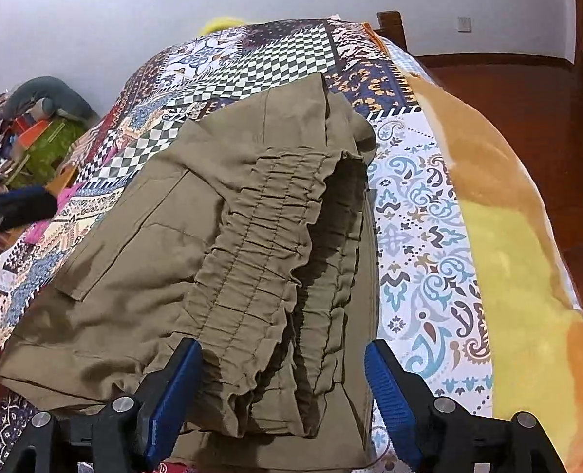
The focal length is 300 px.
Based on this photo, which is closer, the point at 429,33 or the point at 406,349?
the point at 406,349

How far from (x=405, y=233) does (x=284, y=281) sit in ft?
0.263

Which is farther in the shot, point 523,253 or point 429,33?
point 429,33

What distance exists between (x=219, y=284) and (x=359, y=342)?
7.1cm

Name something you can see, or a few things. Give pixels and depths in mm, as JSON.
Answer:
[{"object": "pants", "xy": [203, 260], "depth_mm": 146}, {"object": "yellow-orange blanket", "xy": [520, 289], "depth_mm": 135}]

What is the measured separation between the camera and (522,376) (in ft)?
0.341

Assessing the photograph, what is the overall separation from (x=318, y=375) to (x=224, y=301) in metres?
0.054

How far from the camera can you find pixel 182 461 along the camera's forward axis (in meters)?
0.098

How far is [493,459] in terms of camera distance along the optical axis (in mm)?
52

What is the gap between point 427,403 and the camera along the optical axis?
69 millimetres

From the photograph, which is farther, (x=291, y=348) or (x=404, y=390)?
(x=291, y=348)

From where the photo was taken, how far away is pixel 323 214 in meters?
0.169

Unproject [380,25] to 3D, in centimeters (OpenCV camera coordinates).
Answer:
(27.3, -65.5, 72.6)

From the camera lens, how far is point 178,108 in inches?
16.13

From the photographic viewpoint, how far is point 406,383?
0.259ft

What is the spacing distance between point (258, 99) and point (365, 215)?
0.184 meters

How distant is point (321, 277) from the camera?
0.149 metres

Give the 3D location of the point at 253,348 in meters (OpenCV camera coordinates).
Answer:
(-0.016, 0.047, 0.120)
